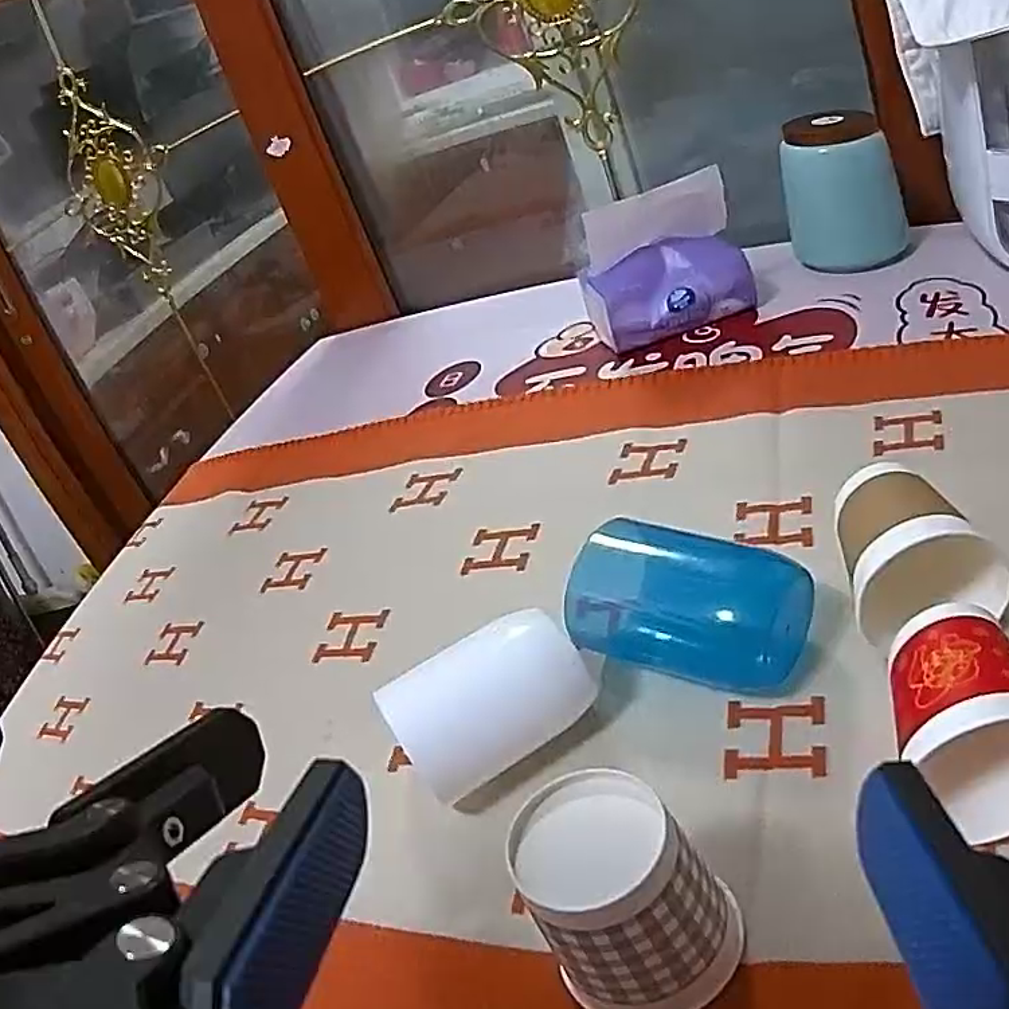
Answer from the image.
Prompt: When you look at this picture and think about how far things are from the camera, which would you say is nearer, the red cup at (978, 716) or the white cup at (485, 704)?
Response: The red cup is closest.

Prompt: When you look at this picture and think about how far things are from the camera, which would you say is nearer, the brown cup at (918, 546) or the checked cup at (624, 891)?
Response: The checked cup is closest.

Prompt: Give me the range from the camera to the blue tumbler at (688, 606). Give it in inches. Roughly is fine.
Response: Its depth is about 14 inches.

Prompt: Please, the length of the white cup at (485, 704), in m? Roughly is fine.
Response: Estimated 0.09 meters.

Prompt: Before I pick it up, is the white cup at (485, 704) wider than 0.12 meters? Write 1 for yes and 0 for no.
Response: 0

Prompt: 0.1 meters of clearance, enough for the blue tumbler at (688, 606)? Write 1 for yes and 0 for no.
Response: 1

